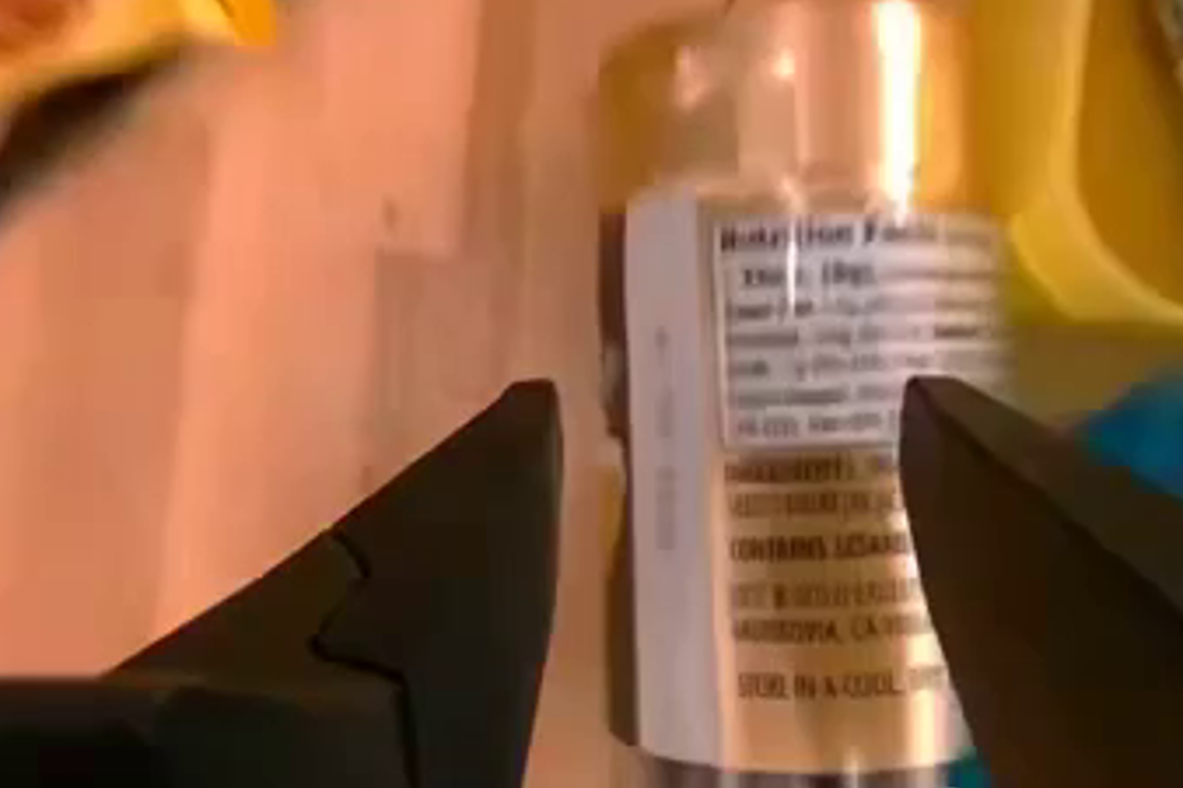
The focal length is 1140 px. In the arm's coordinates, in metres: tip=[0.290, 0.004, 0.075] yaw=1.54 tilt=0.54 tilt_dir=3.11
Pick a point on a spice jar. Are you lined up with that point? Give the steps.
Spice jar: at (803, 450)
Where the gripper would land: (731, 446)
Offset right in the image ≈ 0.009 m
Offset up in the image ≈ 0.000 m
Image right, in the arm's axes = (cos(yaw), sin(yaw)) = (cos(1.54), sin(1.54)) = (0.031, 1.000)
Image up, in the arm's axes = (-sin(yaw), cos(yaw)) = (-1.000, 0.031)
Move = offset right × image right + offset up × image up = 0.009 × (0.031, 1.000) + 0.000 × (-1.000, 0.031) = (0.000, 0.009) m
Target = tip + move = (0.290, 0.004) + (0.000, 0.009) = (0.290, 0.013) m
Length of the move = √(0.000² + 0.009²) = 0.009 m
Lined up (within 0.02 m)? 0.009 < 0.02, so yes
